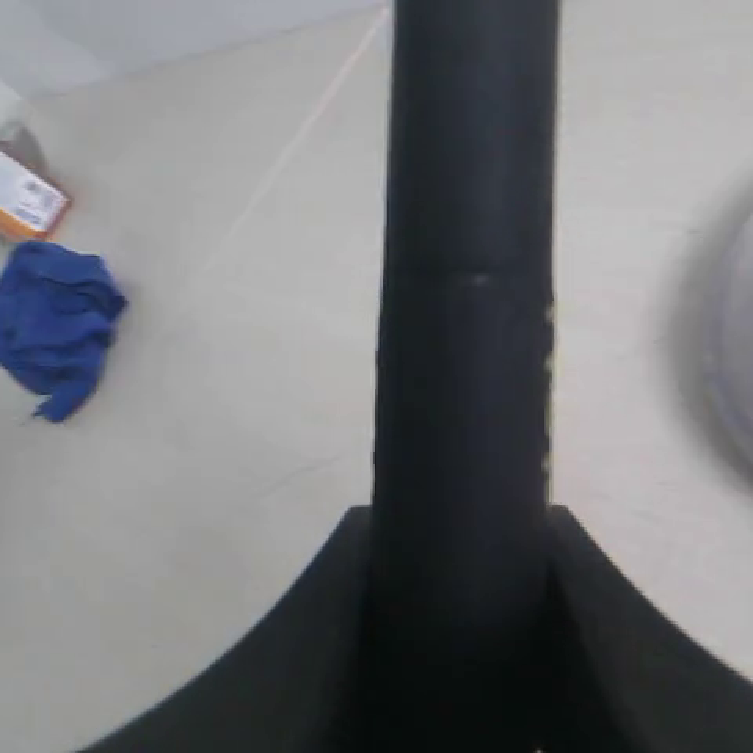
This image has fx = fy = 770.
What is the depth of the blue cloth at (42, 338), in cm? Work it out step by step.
True size ≈ 13.3 cm
Opposite edges: (25, 386), (74, 254)
Apparent size = √((74 − 25)² + (386 − 254)²) = 141 px
Depth = focal length × true size / apparent size = 770 × 13.3 / 141 = 72.6 cm
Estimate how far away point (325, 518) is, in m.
0.422
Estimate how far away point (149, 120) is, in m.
1.030
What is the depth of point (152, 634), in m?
0.454
